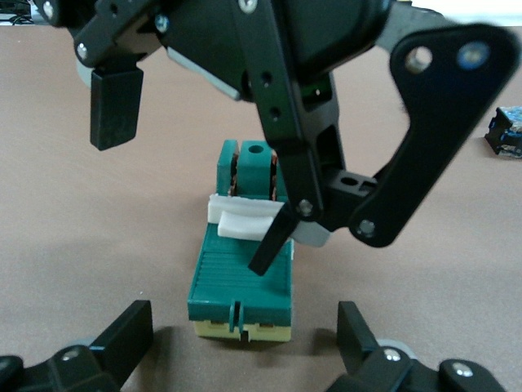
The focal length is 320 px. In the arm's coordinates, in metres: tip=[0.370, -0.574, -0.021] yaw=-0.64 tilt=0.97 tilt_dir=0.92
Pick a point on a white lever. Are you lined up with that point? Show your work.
White lever: pixel (241, 217)
Spot straight below the gripper: (243, 319)
Gap right in the picture ≈ 0.001 m
Gap up in the picture ≈ 0.018 m
Picture right, in the arm's axes = (cos(yaw), sin(yaw)) = (cos(-0.64), sin(-0.64)) = (0.802, -0.597)
Picture up, in the arm's axes = (-sin(yaw), cos(yaw)) = (0.597, 0.802)
Move = gap right × picture right + gap up × picture up = 0.001 × (0.802, -0.597) + 0.018 × (0.597, 0.802) = (0.012, 0.014) m
New position = tip + move = (0.370, -0.574) + (0.012, 0.014) = (0.382, -0.560) m
Distance to move = √(0.012² + 0.014²) = 0.018 m
Lined up (within 0.02 m)? 0.018 < 0.02, so yes
